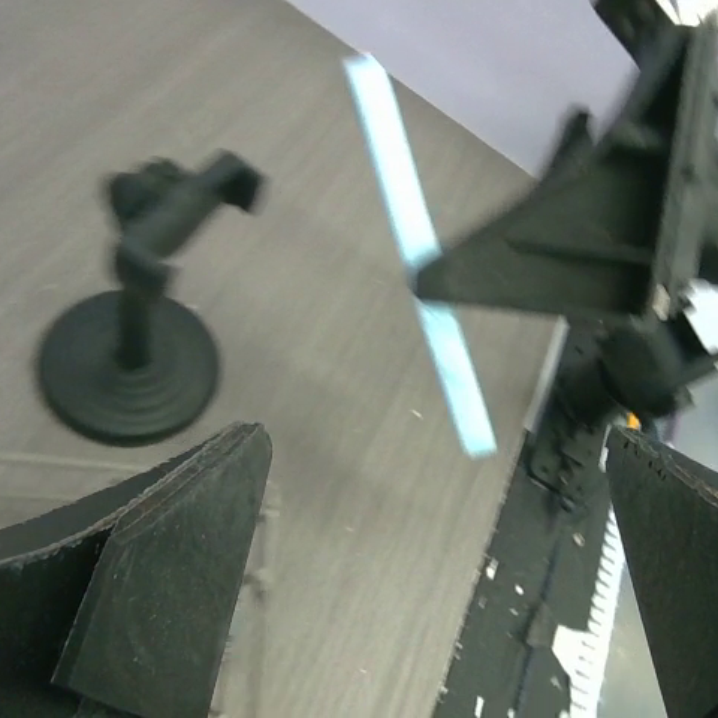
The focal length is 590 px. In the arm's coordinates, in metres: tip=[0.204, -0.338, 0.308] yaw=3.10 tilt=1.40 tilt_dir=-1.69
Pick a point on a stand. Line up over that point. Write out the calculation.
Stand: at (129, 362)
Spot straight below the gripper: (252, 587)
Error right in the picture ≈ -0.103 m
Error up in the picture ≈ 0.127 m
Picture right, in the arm's axes = (cos(yaw), sin(yaw)) = (cos(3.10), sin(3.10)) = (-0.999, 0.042)
Picture up, in the arm's axes = (-sin(yaw), cos(yaw)) = (-0.042, -0.999)
Move = error right × picture right + error up × picture up = -0.103 × (-0.999, 0.042) + 0.127 × (-0.042, -0.999) = (0.098, -0.131) m
Target = tip + move = (0.204, -0.338) + (0.098, -0.131) = (0.302, -0.469) m
Distance to move = √(0.098² + (-0.131)²) = 0.164 m
Lined up already (within 0.02 m)? 0.164 ≥ 0.02, so no
